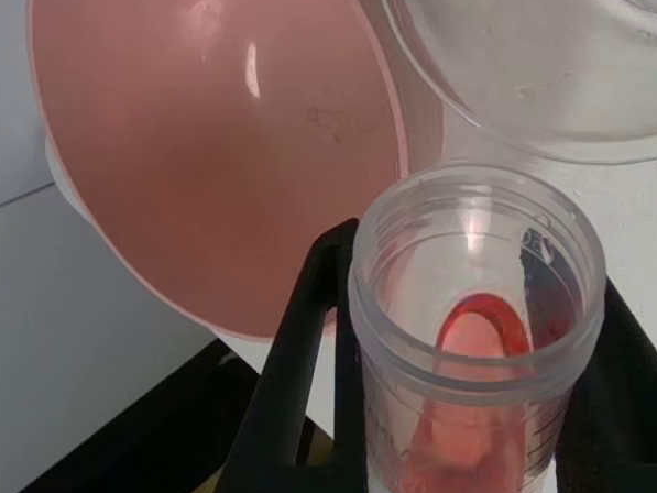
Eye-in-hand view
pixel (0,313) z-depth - 48.2 centimetres.
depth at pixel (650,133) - 22.0 centimetres.
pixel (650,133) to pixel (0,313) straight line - 41.9 centimetres.
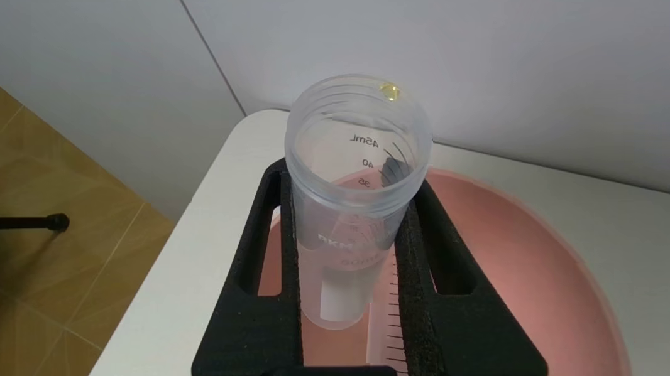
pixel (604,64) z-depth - 18.4 centimetres.
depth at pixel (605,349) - 14.7 centimetres.
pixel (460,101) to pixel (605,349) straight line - 14.0 centimetres.
